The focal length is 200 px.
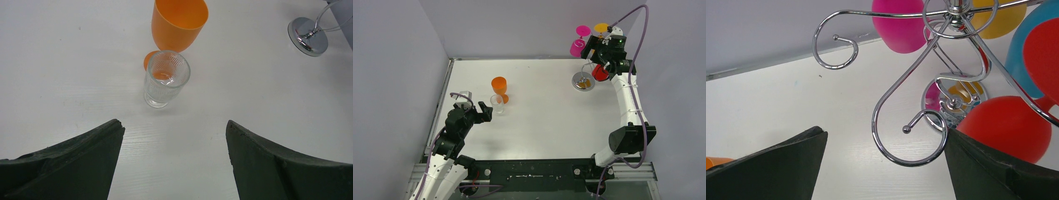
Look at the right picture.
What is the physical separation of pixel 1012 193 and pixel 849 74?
20.66 inches

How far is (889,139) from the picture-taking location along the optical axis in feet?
1.582

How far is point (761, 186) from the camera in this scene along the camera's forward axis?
0.073 metres

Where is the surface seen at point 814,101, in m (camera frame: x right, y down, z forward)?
(-0.190, 0.005, 0.577)

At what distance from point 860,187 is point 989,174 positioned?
1.453 ft

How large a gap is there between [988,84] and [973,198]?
0.406 m

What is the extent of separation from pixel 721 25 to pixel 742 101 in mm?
252

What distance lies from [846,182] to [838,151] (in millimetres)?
77

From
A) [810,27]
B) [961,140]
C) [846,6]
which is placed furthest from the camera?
[810,27]

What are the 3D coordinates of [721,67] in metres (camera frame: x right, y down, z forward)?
(-0.560, -0.115, 0.716)

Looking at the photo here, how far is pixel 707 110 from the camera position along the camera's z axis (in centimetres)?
70.5

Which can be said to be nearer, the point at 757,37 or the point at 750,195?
the point at 750,195

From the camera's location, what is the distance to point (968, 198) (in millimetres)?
100

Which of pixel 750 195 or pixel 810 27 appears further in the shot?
pixel 810 27

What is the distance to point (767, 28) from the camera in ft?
1.735

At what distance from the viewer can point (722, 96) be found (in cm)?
69.9

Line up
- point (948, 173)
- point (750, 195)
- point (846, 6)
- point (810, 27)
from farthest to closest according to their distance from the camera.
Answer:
1. point (810, 27)
2. point (846, 6)
3. point (948, 173)
4. point (750, 195)

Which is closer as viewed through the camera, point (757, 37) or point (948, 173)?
point (948, 173)

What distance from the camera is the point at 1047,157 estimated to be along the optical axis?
0.377 meters

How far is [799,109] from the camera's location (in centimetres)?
58.5

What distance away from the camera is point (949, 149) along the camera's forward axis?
0.132 metres

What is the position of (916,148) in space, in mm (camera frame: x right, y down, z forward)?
(77, 110, 458)

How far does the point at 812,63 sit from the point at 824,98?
0.124 meters
